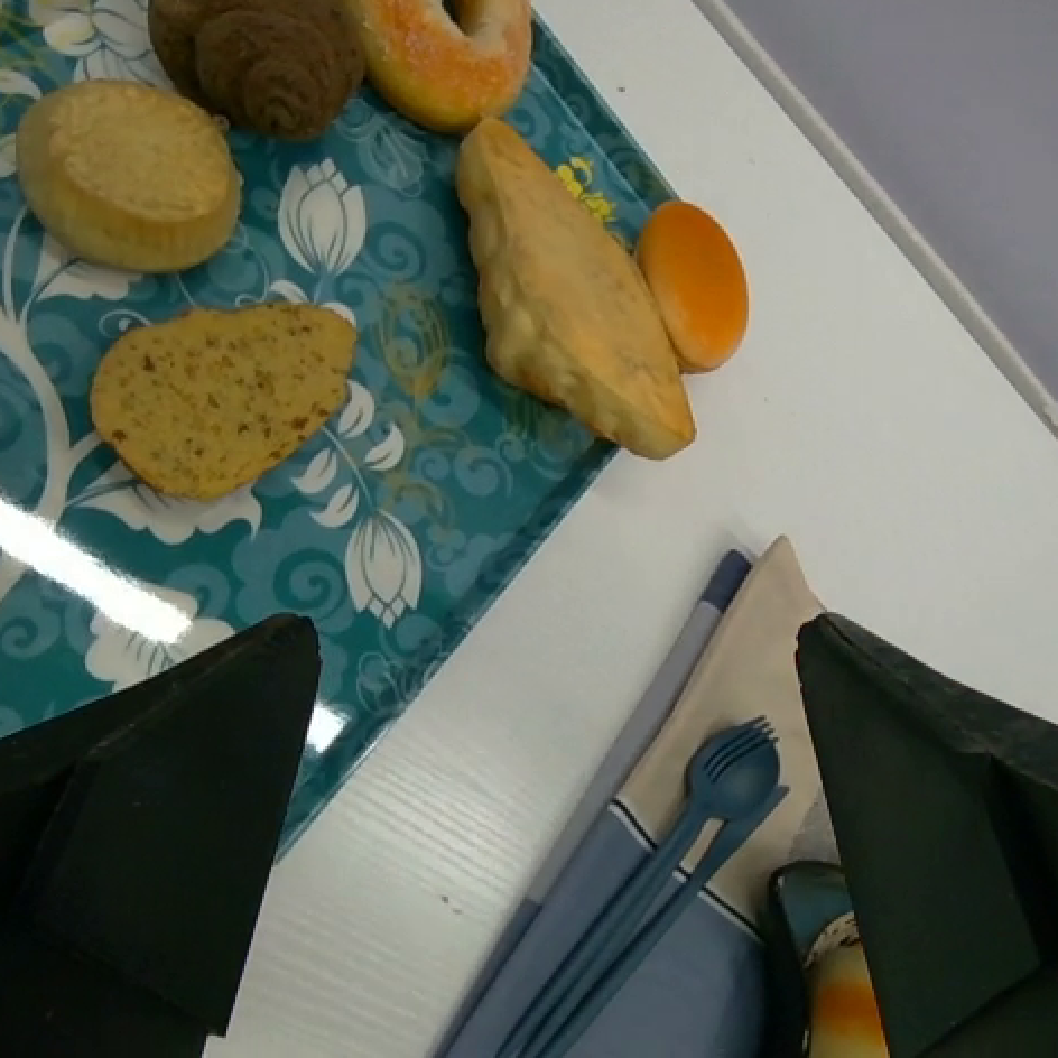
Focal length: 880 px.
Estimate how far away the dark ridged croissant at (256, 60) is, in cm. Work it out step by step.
Physical size ≈ 6.7 cm
Edge pixels: (160, 60), (362, 60)
Apparent size = 362 − 160 = 202 px
Distance from the camera = focal length × physical size / apparent size = 880 × 6.7 / 202 = 29.2 cm
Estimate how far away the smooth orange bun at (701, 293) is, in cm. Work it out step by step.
Physical size ≈ 7.6 cm
Edge pixels: (665, 204), (728, 357)
Apparent size = √((728 − 665)² + (357 − 204)²) = 165 px
Distance from the camera = focal length × physical size / apparent size = 880 × 7.6 / 165 = 40.5 cm
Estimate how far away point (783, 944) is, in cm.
37.7
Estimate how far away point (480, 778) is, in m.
0.349
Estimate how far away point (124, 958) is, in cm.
8.7
